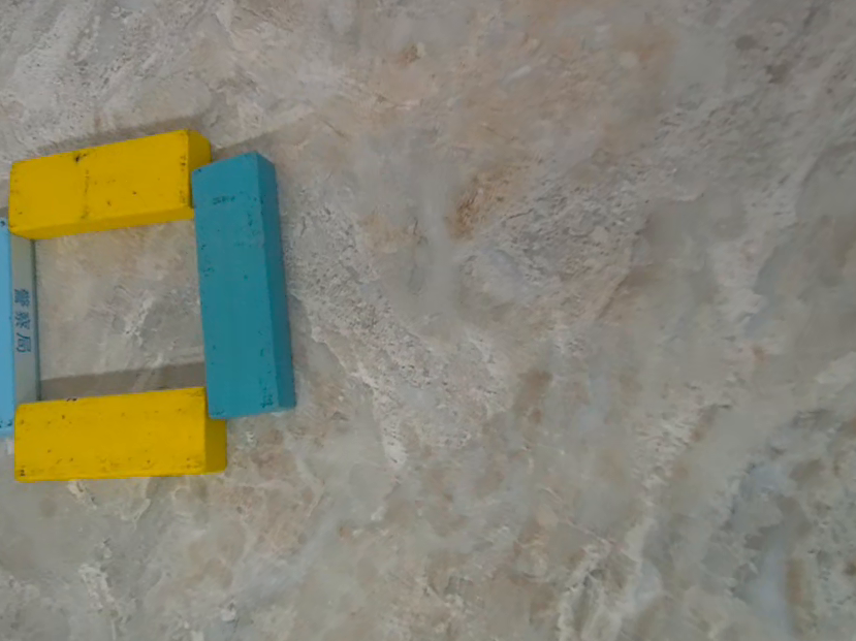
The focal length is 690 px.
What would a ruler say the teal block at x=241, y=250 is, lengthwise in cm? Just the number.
9.0
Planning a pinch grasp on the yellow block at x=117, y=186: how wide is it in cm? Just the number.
3.2
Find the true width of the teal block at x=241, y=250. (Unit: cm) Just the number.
3.2
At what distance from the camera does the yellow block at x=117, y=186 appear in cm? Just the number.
27.9
